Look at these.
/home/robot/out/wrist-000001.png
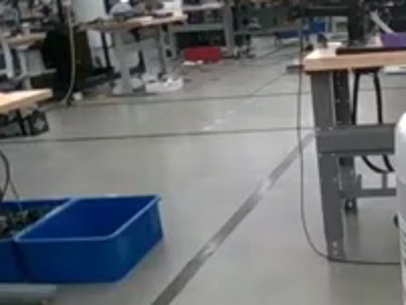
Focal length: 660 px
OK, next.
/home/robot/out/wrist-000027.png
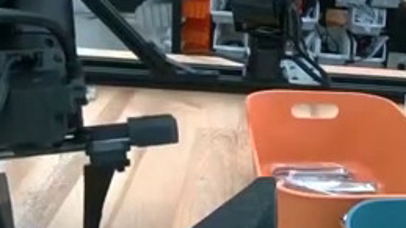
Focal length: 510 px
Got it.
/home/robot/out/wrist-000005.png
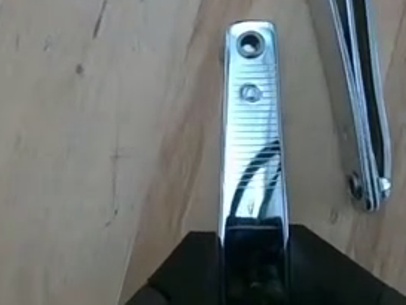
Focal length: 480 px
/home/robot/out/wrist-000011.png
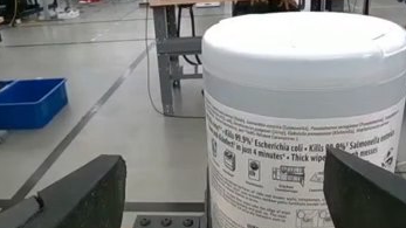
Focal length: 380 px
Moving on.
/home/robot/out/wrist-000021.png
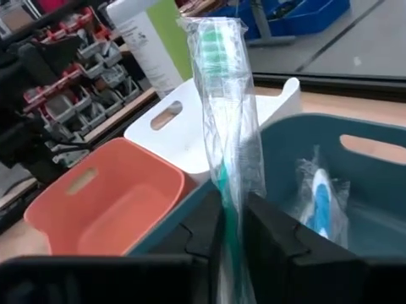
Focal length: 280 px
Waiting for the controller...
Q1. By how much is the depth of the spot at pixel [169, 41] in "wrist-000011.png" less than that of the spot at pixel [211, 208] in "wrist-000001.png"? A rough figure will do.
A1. 0.8 m.

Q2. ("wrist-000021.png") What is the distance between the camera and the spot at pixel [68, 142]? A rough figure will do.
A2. 0.5 m.

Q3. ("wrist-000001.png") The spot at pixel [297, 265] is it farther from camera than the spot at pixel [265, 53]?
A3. No.

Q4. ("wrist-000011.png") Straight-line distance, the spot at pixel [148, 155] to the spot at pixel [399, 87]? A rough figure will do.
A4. 2.0 m.

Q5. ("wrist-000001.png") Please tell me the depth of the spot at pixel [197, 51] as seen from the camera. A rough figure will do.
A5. 6.1 m.

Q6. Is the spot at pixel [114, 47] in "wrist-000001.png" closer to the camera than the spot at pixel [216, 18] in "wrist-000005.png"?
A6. No.

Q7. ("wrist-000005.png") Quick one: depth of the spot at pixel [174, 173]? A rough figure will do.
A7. 0.1 m.

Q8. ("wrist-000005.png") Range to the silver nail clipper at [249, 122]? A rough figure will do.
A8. 0.1 m.

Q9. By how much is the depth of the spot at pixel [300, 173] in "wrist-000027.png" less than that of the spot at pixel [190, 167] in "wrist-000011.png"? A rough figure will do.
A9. 1.5 m.

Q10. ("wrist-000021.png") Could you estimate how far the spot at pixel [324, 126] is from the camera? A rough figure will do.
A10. 0.2 m.

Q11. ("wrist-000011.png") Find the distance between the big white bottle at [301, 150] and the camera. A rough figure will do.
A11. 0.2 m.

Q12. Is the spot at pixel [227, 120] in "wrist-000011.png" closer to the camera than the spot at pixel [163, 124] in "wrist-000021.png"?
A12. Yes.

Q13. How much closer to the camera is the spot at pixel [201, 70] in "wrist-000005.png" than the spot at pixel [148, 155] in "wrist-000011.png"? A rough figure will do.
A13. 2.0 m.

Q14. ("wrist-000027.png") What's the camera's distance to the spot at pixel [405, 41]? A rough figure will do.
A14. 2.4 m.

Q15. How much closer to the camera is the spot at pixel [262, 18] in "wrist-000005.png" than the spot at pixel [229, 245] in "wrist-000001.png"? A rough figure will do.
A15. 2.7 m.

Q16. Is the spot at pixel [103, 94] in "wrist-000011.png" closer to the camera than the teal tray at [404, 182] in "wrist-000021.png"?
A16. No.

